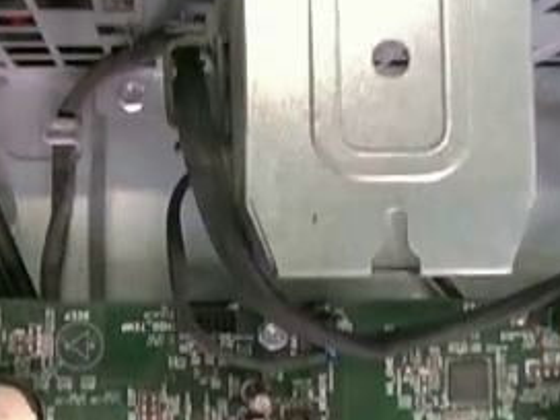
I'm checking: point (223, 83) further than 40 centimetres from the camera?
no
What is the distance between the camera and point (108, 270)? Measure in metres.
0.223 metres
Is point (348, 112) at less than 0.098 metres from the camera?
no
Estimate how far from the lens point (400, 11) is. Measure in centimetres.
13.9 centimetres
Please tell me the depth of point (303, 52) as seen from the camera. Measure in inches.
5.4 inches
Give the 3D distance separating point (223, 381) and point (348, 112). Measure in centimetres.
10.1 centimetres
